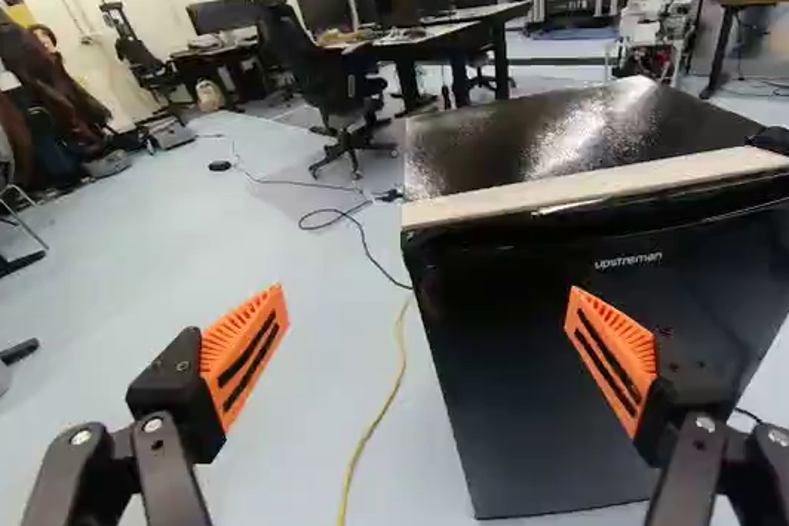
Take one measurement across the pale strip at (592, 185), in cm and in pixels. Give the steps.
Physical span ≈ 41.6 cm
Opposite edges: (402, 216), (781, 155)
Span in the image = √((781 − 402)² + (216 − 155)²) = 384 px
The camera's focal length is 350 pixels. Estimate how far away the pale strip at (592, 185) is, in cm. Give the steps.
Depth = focal length × physical span / span in the image = 350 × 41.6 / 384 = 37.9 cm
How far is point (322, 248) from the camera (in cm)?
179.5
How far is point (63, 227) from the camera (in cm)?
265.4
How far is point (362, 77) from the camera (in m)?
2.138
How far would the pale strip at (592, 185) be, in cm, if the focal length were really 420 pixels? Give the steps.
Depth = focal length × physical span / span in the image = 420 × 41.6 / 384 = 45.5 cm
